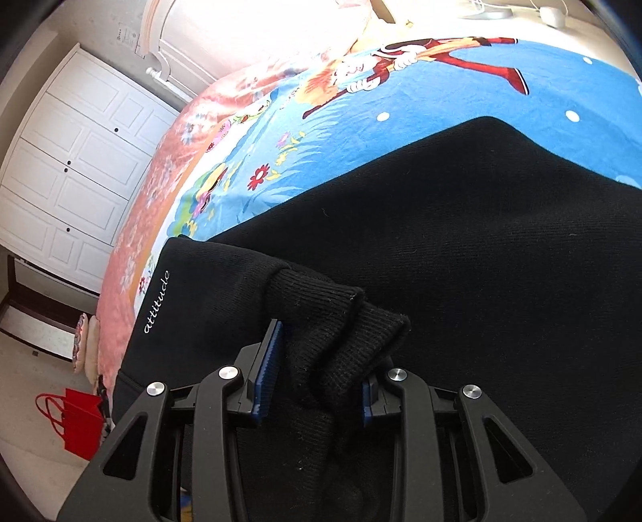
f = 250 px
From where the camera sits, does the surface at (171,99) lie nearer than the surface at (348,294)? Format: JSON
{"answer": false}

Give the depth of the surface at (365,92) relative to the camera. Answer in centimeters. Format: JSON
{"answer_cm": 22.0}

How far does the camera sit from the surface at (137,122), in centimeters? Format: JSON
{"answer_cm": 132.2}

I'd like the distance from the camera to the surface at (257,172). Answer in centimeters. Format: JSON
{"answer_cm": 28.2}

